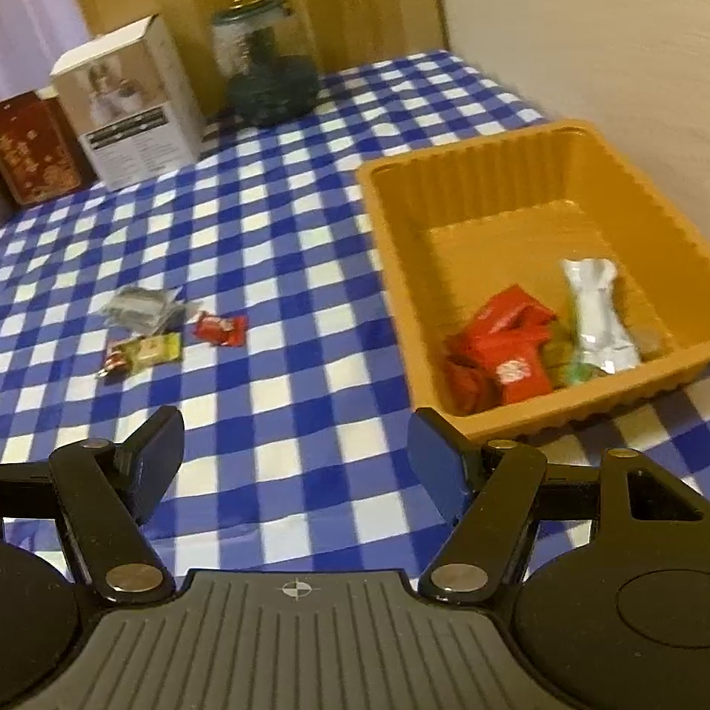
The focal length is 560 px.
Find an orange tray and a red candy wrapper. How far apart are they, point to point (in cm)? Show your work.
Orange tray: at (472, 219), depth ≈ 47.0 cm
Red candy wrapper: at (216, 329), depth ≈ 43.4 cm
Difference in the image plane ≈ 23.7 cm
Depth difference = 47.0 - 43.4 = 3.6 cm
Straight-line distance = √(difference in the image plane² + depth difference²) = √(23.7² + 3.6²) = 24.0 cm
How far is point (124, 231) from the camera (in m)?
0.63
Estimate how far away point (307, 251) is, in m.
0.50
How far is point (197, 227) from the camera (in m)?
0.59
